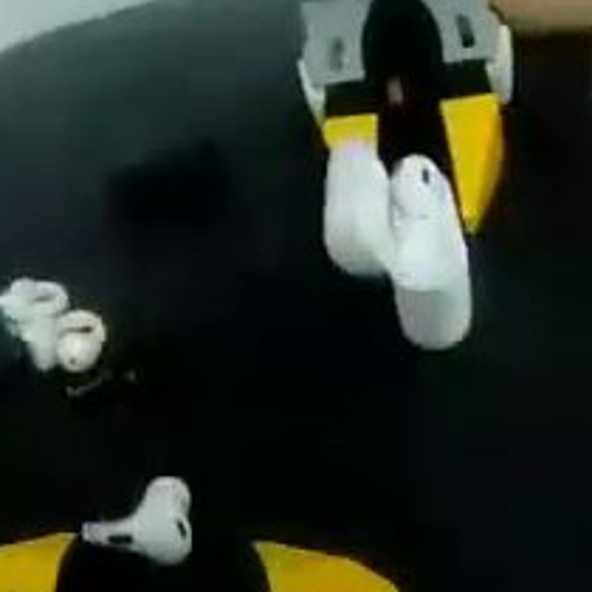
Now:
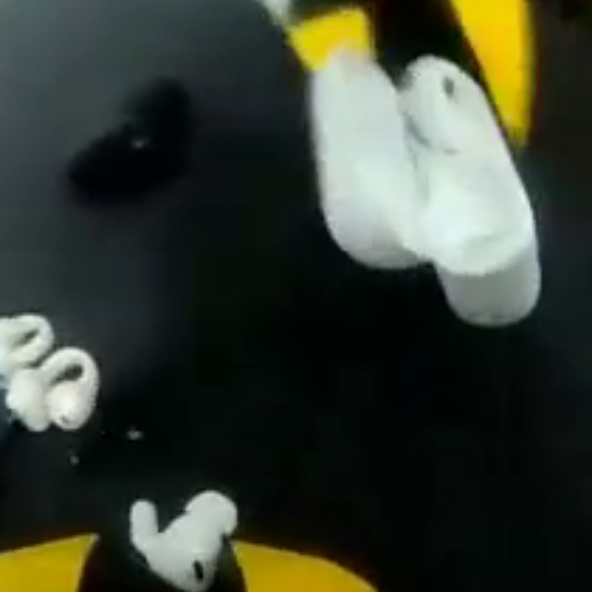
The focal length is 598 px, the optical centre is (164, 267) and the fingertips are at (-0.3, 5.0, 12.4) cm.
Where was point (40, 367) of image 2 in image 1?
[55, 320]
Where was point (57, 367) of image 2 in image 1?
[70, 323]
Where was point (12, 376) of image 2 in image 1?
[28, 322]
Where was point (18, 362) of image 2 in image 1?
[34, 313]
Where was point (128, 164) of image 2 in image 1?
[160, 192]
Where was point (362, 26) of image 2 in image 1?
[374, 127]
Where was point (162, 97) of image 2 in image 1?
[198, 150]
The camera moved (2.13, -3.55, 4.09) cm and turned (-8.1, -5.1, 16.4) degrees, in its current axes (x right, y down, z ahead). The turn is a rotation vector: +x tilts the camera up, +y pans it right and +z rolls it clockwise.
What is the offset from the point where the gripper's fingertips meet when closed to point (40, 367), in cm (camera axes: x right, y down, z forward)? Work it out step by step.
Same point in image 1: (55, 320)
Lens distortion: small
Corrected for the turn = (55, 320) rotated by (8.1, 5.1, -16.4) degrees = (116, 257)
Disparity in y = 257 - 367 = -110 px
Pixels from centre = 257 - 267 = -10 px
Depth = (focal length * move down - pixels from centre * move ahead) / disparity = (598 * (-3.55) - (-10) * 4.09) / (-110) = (-2122.9 - (-40.9)) / (-110) = -2082 / (-110) = 18.9 cm
Right of the camera = (x - centre x) * depth / focal length = (40 - 164) * 18.9 / 598 = -3.9 cm
Down from the camera = (y - centre y) * depth / focal length = (367 - 267) * 18.9 / 598 = 3.2 cm
From the fingertips = (right, down, depth) - fingertips = (-3.9, 3.2, 18.9) - (-0.3, 5.0, 12.4) = (-3.6, -1.8, 6.5) cm
Between the fingers? no
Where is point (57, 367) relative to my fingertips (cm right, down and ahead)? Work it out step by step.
Same point in image 1: (70, 323)
Lens distortion: small
Corrected for the turn = (70, 323) rotated by (8.1, 5.1, -16.4) degrees = (131, 256)
Disparity in y = 256 - 367 = -111 px
Pixels from centre = 256 - 267 = -11 px
Depth = (focal length * move down - pixels from centre * move ahead) / disparity = (598 * (-3.55) - (-11) * 4.09) / (-111) = (-2122.9 - (-44.99)) / (-111) = -2077.91 / (-111) = 18.7 cm
Right of the camera = (x - centre x) * depth / focal length = (57 - 164) * 18.7 / 598 = -3.3 cm
Down from the camera = (y - centre y) * depth / focal length = (367 - 267) * 18.7 / 598 = 3.1 cm
From the fingertips = (right, down, depth) - fingertips = (-3.3, 3.1, 18.7) - (-0.3, 5.0, 12.4) = (-3.0, -1.9, 6.3) cm
Between the fingers? no
